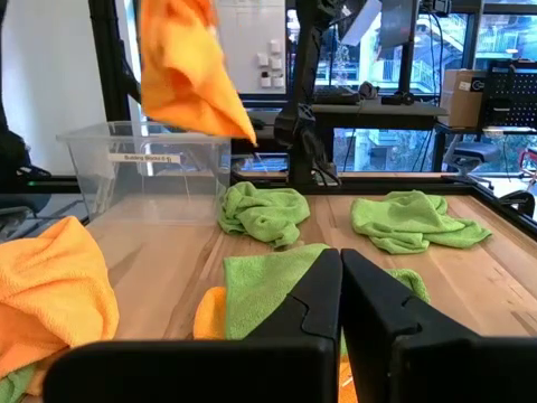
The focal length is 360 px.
> With the orange microfiber towel located at [29, 298] as reference, answer right or left: where is the orange cloth located at [208, 322] in the image? Format: JSON
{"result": "right"}
> In the camera frame, which vertical direction should the end effector take to move away from the orange cloth located at [208, 322]: up or down? Format: JSON
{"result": "up"}
> would the gripper's fingertips end up short of the orange cloth located at [208, 322] after going 0.27 meters forward? Format: JSON
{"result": false}
> gripper goes 0.1 meters forward, fingertips past the orange microfiber towel located at [29, 298]? Format: JSON
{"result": false}
